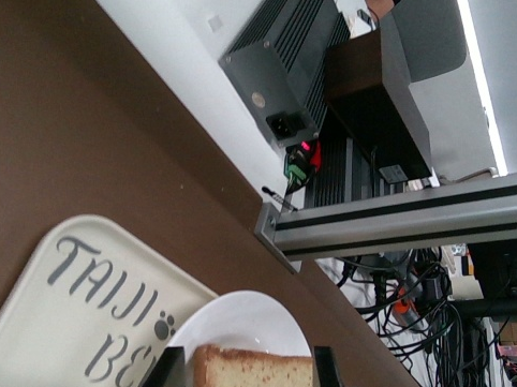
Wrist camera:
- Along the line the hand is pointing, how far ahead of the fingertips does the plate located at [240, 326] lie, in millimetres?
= 163
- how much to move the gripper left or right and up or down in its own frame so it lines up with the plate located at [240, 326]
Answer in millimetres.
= left 17 and down 44
